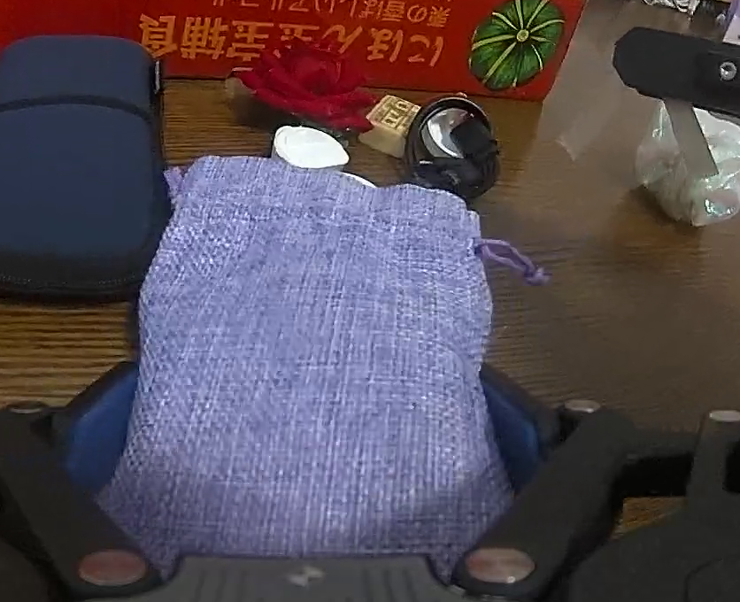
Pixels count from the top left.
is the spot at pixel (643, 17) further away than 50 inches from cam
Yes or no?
no
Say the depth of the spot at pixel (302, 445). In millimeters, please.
~128 millimeters
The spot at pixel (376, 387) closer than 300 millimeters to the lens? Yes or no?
yes
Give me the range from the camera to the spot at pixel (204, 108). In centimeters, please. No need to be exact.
~27 centimeters
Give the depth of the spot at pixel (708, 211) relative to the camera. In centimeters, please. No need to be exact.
~29 centimeters
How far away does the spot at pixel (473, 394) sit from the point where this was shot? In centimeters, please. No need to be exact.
~14 centimeters
